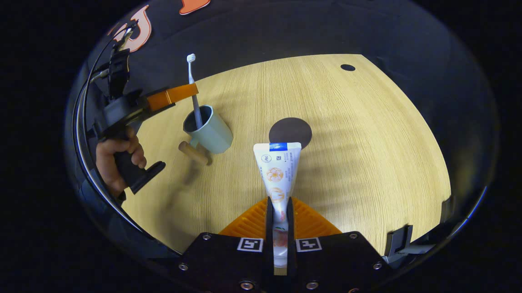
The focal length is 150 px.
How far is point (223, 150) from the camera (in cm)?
28.2
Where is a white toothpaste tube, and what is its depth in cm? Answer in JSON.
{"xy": [277, 155], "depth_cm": 11.7}
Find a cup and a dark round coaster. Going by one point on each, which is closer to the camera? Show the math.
Cup: at (213, 136), depth ≈ 24.6 cm
Dark round coaster: at (291, 129), depth ≈ 28.8 cm
Compare the depths: 24.6 < 28.8
Closer: cup
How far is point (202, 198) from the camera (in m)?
0.233
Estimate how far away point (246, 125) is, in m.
0.319
